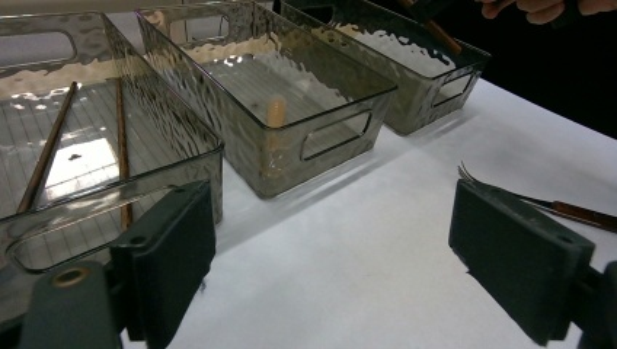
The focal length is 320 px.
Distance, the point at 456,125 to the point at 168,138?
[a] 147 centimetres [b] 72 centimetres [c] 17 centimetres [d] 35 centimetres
d
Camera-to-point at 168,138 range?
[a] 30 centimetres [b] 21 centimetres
a
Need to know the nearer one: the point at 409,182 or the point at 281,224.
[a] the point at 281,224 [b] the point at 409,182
a
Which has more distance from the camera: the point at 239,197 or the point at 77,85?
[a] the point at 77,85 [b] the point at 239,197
a
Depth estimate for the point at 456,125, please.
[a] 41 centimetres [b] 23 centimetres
a
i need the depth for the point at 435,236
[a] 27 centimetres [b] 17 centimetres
a
